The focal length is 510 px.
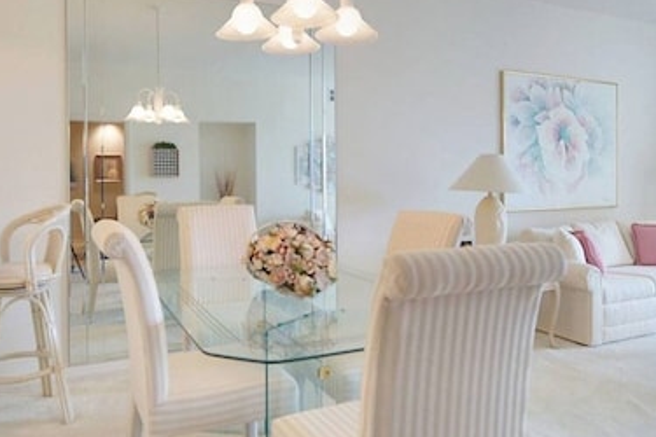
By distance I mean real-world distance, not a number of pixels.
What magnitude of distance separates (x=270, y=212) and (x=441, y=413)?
2574 mm

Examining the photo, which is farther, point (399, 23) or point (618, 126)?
point (618, 126)

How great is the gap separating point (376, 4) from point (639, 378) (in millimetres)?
3061

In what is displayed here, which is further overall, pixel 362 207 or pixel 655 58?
pixel 655 58

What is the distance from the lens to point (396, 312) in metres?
1.09

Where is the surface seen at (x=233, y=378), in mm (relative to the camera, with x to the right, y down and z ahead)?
(-338, 562, 1845)

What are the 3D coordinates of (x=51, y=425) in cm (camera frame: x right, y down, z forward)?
(-134, 99, 249)

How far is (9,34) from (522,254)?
3.02 m

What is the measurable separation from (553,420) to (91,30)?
3334 millimetres

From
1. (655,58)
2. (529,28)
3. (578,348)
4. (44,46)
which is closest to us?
(44,46)

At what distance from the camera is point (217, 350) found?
167cm

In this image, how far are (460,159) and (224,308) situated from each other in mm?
2903

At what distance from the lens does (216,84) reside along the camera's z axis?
337 cm

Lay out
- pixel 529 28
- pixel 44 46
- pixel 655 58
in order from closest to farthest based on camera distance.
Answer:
pixel 44 46 < pixel 529 28 < pixel 655 58

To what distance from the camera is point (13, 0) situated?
2.78 m

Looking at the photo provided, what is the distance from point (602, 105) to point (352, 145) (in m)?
2.91

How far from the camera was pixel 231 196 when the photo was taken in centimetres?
352

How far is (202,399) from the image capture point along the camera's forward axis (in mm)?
1727

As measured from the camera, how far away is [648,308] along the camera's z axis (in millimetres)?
3946

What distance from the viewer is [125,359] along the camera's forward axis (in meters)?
3.24

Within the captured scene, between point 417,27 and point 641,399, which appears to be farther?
point 417,27

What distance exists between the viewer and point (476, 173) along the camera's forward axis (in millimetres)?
3901

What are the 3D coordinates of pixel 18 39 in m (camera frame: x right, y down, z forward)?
(-1.80, -1.05, 2.82)
